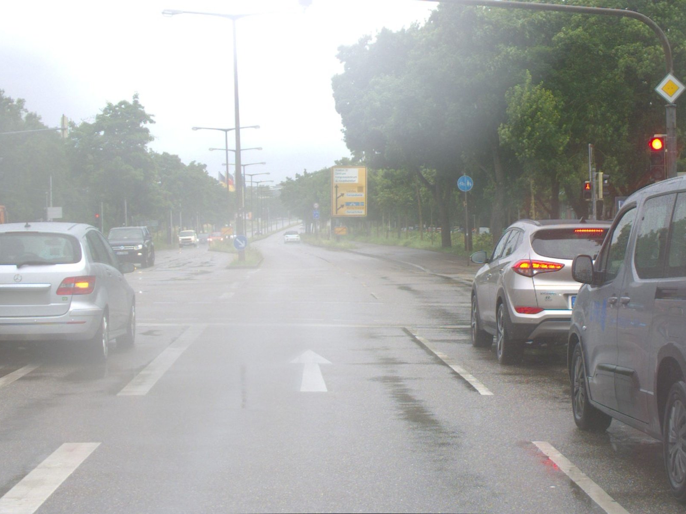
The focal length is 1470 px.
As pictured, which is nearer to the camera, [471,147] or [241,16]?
[241,16]

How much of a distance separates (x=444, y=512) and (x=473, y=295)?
807 centimetres

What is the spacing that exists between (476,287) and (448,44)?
5262 cm

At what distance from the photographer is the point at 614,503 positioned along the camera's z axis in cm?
738

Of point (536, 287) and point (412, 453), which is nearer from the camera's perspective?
point (412, 453)

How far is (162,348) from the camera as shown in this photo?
18567 mm

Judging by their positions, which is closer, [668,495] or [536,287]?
[668,495]

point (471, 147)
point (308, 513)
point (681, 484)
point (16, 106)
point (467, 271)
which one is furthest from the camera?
point (471, 147)

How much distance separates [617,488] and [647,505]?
1.43 meters

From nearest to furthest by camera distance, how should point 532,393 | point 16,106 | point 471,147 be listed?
point 532,393
point 16,106
point 471,147

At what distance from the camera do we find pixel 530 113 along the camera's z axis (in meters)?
55.7

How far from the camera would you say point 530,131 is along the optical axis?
5606 cm

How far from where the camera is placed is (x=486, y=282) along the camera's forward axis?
624 inches

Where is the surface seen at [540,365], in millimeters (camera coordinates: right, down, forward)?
(2125, 1156, 15756)

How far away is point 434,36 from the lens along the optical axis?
72.8m

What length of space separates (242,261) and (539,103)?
12746 mm

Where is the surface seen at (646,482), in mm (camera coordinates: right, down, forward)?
(1496, 1107, 7226)

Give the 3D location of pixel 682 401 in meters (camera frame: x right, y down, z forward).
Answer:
(1.68, 0.72, 7.27)

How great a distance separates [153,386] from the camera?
14.0m

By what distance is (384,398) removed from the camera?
12.9 m

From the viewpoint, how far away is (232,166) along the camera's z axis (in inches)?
2277

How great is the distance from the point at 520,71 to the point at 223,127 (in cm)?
1312

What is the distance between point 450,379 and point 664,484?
23.7 feet
